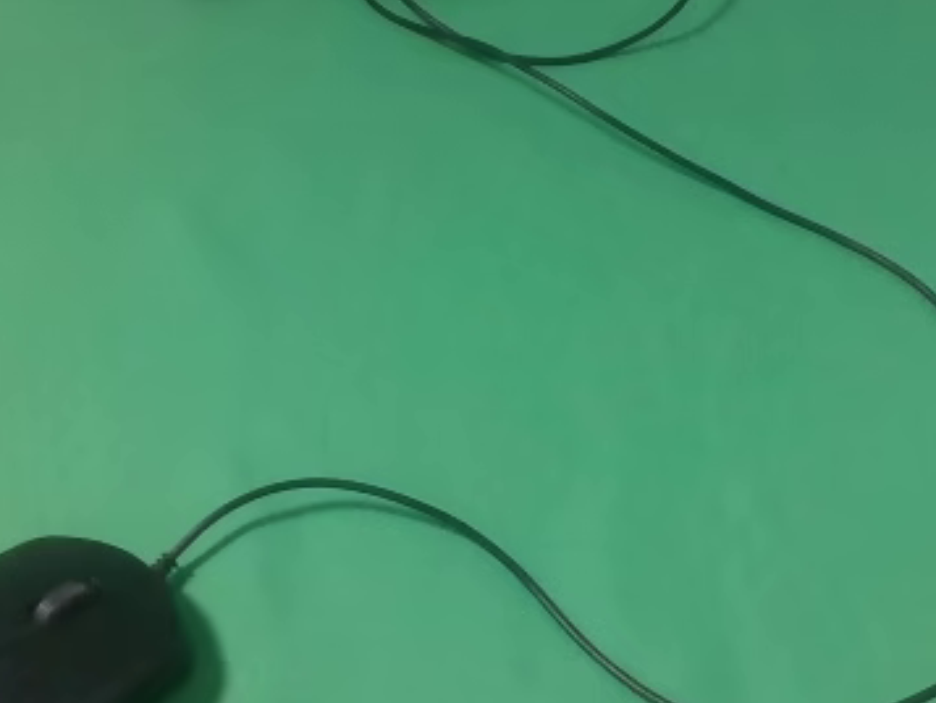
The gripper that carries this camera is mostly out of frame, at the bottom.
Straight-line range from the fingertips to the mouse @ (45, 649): 29.2 cm.
